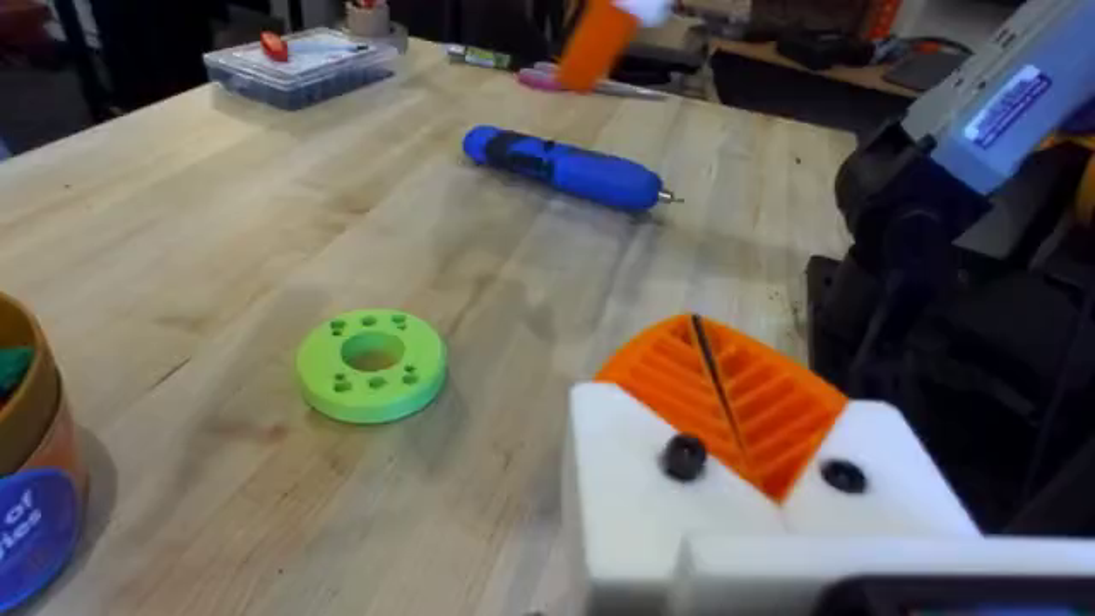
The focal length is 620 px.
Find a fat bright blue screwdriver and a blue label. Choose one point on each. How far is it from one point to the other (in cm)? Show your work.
Fat bright blue screwdriver: at (594, 177), depth ≈ 58.8 cm
Blue label: at (40, 503), depth ≈ 24.5 cm
Difference in the image plane ≈ 32.0 cm
Depth difference = 58.8 - 24.5 = 34.3 cm
Distance = √(difference in the image plane² + depth difference²) = √(32.0² + 34.3²) = 46.9 cm
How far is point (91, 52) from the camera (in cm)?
244.9
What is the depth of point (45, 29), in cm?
298.8
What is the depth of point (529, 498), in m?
0.335
